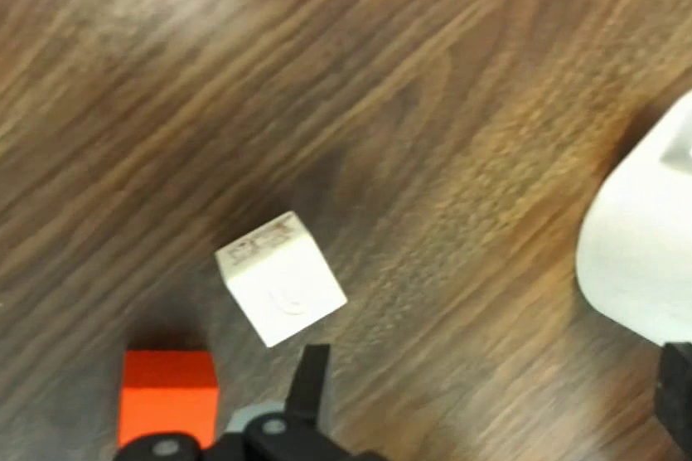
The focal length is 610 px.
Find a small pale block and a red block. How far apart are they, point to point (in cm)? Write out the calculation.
Small pale block: at (285, 284), depth ≈ 19.6 cm
Red block: at (168, 395), depth ≈ 19.5 cm
Offset in the image plane ≈ 5.1 cm
Depth offset = 19.6 − 19.5 = 0.1 cm
Straight-line distance = √(offset in the image plane² + depth offset²) = √(5.1² + 0.1²) = 5.1 cm
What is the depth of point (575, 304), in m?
0.278
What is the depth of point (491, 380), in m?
0.277
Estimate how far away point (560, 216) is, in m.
0.258
